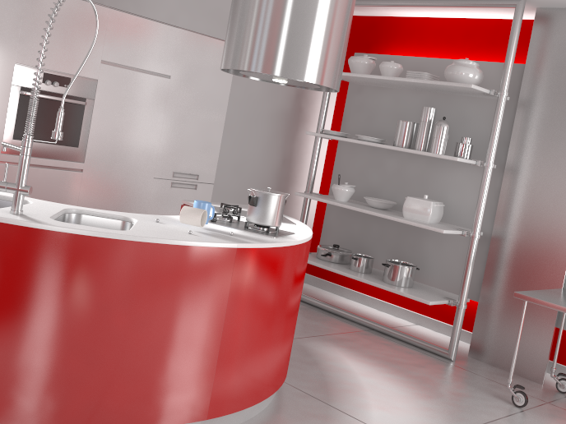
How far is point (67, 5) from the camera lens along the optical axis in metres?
4.92

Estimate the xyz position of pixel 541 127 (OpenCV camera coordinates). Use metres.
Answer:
(1.83, -0.60, 5.06)

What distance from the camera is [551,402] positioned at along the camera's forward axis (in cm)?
463

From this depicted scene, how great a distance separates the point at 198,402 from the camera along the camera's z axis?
3175 mm

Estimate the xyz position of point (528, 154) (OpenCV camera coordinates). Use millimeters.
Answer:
(1753, -413, 5118)

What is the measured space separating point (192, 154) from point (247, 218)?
2.39 metres

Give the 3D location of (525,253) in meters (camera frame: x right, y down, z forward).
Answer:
(1.72, 0.30, 5.11)

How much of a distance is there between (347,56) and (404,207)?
6.79 feet

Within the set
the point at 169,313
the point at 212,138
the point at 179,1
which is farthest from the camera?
the point at 212,138

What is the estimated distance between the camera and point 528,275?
5082mm

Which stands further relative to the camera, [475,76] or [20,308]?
[475,76]

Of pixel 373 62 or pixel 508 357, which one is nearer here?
pixel 508 357

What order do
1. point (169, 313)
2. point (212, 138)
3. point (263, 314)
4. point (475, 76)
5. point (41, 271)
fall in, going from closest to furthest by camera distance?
1. point (41, 271)
2. point (169, 313)
3. point (263, 314)
4. point (475, 76)
5. point (212, 138)

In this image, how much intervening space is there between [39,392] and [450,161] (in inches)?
147

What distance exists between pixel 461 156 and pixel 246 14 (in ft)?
7.36

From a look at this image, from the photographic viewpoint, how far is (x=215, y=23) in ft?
19.0

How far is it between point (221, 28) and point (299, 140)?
53.5 inches

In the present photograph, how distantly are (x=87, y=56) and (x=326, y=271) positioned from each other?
4.28 meters

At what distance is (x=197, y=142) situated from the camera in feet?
19.4

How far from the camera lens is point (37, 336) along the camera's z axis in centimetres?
285

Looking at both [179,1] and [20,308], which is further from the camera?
[179,1]

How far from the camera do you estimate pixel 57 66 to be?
4.96m

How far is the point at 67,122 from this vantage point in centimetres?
510
